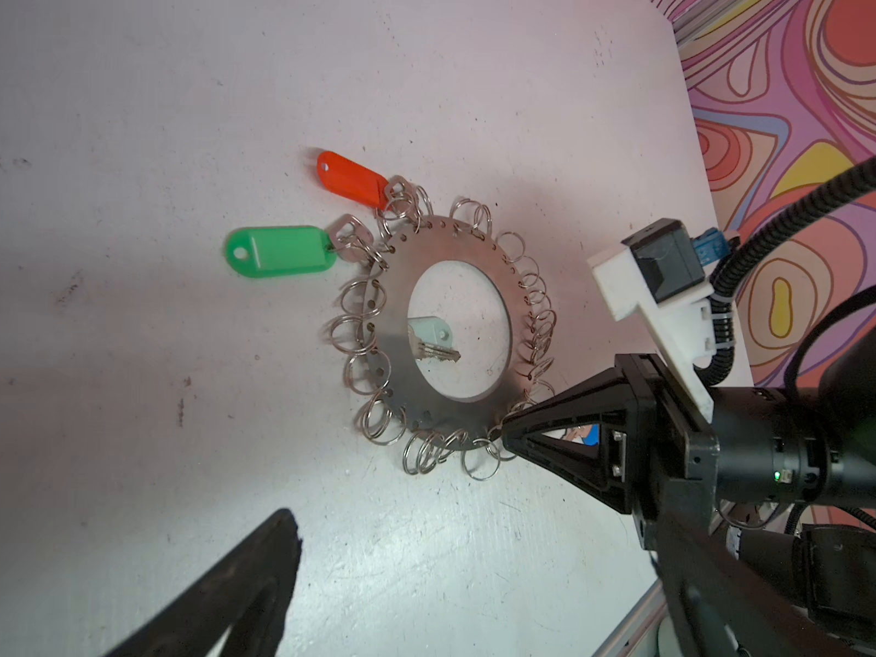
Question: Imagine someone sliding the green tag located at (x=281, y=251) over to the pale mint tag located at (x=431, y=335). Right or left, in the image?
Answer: right

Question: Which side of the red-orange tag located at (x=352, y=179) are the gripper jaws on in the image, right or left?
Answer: right

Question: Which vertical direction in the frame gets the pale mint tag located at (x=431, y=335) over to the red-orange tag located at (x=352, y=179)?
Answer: up

